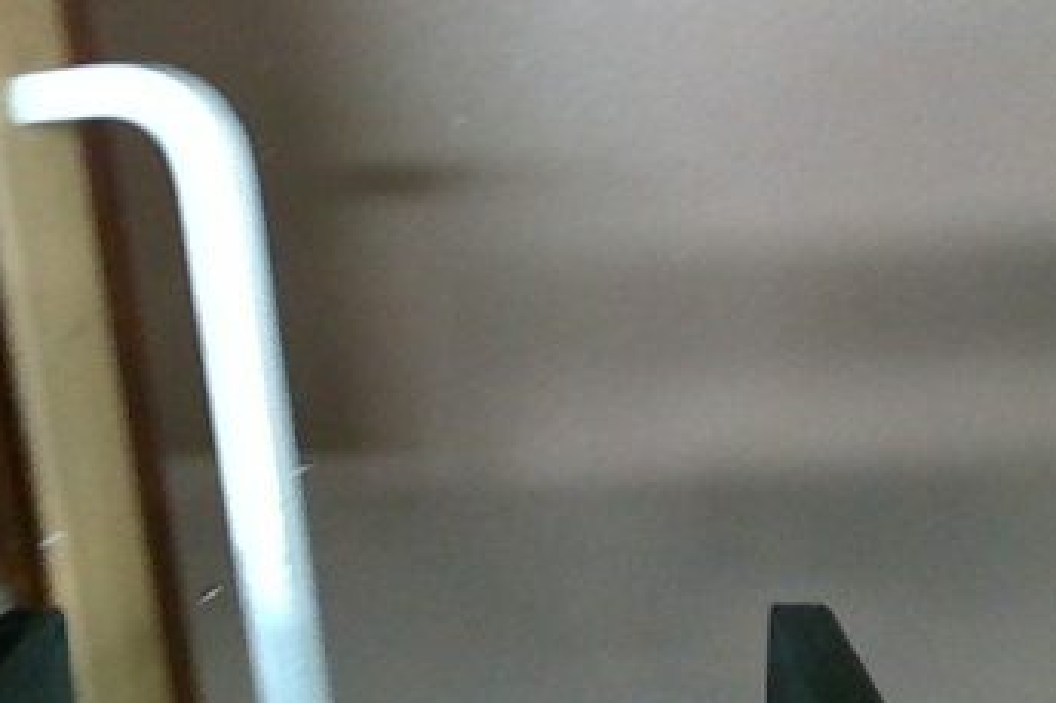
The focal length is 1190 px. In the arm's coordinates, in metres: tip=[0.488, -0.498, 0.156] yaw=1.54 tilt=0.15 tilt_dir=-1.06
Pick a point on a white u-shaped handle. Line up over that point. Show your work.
White u-shaped handle: pixel (173, 108)
Spot straight below the gripper: (535, 314)
Error right in the image ≈ -0.032 m
Error up in the image ≈ 0.073 m
Image right, in the arm's axes = (cos(yaw), sin(yaw)) = (cos(1.54), sin(1.54)) = (0.031, 1.000)
Image up, in the arm's axes = (-sin(yaw), cos(yaw)) = (-1.000, 0.031)
Move = error right × image right + error up × image up = -0.032 × (0.031, 1.000) + 0.073 × (-1.000, 0.031) = (-0.074, -0.030) m
Goal = tip + move = (0.488, -0.498) + (-0.074, -0.030) = (0.414, -0.528) m
Length of the move = √((-0.074)² + (-0.030)²) = 0.080 m
Already lined up (within 0.02 m)? 0.080 ≥ 0.02, so no
